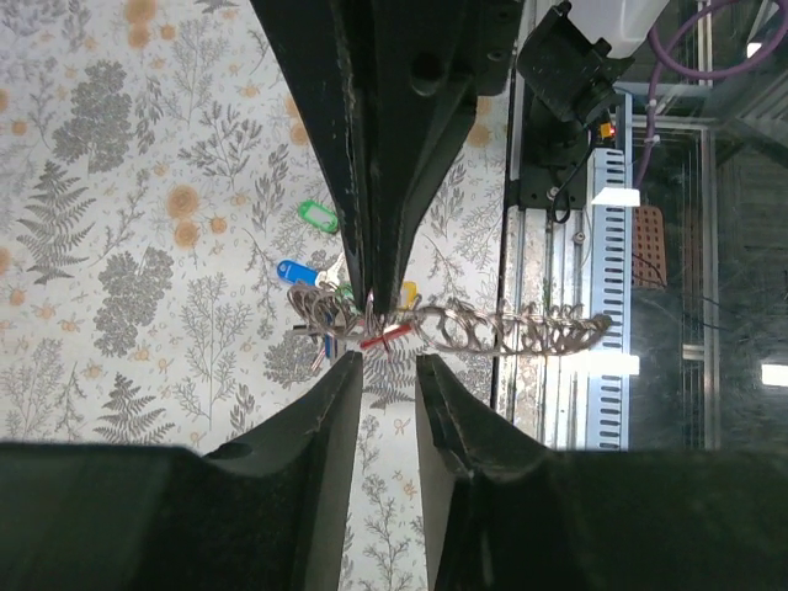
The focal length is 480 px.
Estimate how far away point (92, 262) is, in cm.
54.9
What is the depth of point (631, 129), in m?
0.52
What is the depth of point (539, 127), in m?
0.50
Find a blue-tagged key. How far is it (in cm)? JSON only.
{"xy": [291, 271], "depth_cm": 51.6}
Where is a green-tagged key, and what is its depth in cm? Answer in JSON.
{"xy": [313, 212], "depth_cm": 53.4}
